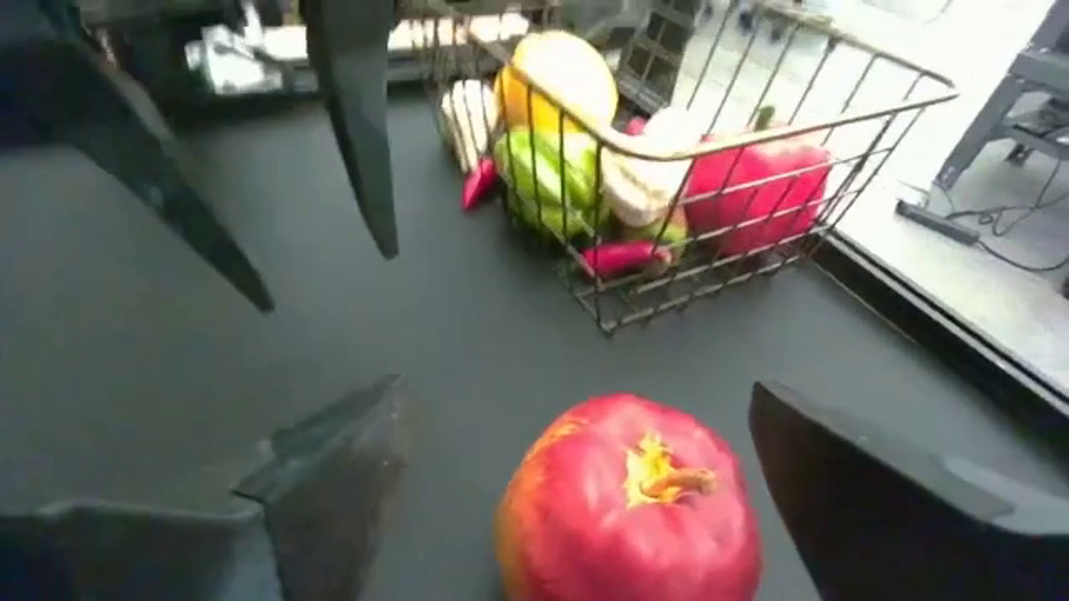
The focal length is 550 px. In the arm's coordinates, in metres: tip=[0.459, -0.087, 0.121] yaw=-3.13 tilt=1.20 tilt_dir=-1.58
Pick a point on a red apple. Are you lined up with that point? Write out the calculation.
Red apple: pixel (625, 525)
Spot straight below the gripper: (570, 516)
Error right in the picture: about 0.014 m
Error up in the picture: about -0.002 m
Picture right, in the arm's axes = (cos(yaw), sin(yaw)) = (cos(-3.13), sin(-3.13)) = (-1.000, -0.012)
Picture up, in the arm's axes = (-sin(yaw), cos(yaw)) = (0.012, -1.000)
Move = error right * picture right + error up * picture up = 0.014 * (-1.000, -0.012) + (-0.002) * (0.012, -1.000) = (-0.014, 0.002) m
Goal = tip + move = (0.459, -0.087) + (-0.014, 0.002) = (0.445, -0.085) m
Length of the move = sqrt((-0.014)^2 + 0.002^2) = 0.014 m
Lined up (within 0.02 m)? 0.014 < 0.02, so yes
